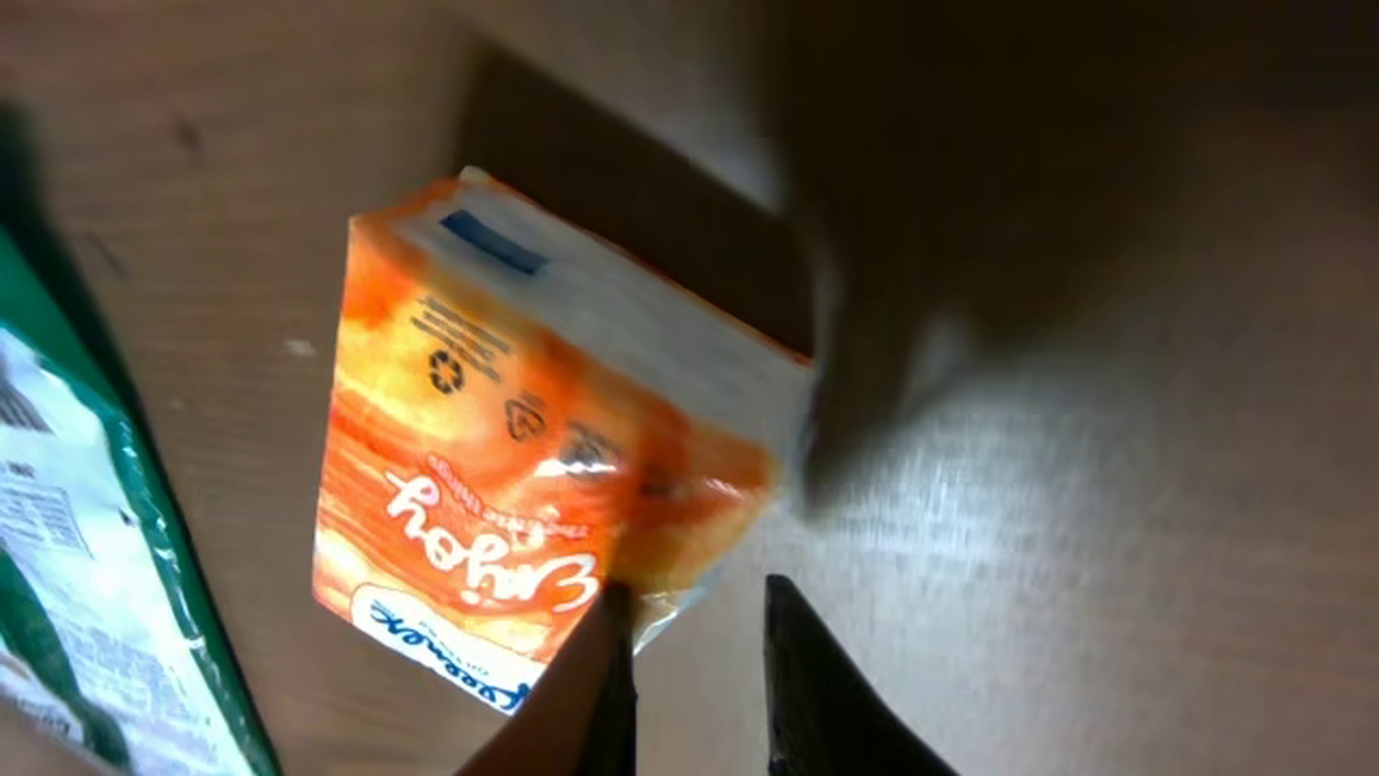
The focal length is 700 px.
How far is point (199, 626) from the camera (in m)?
0.184
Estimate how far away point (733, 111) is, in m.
0.075
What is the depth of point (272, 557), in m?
0.162
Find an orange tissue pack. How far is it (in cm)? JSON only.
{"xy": [567, 412], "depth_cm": 7.6}
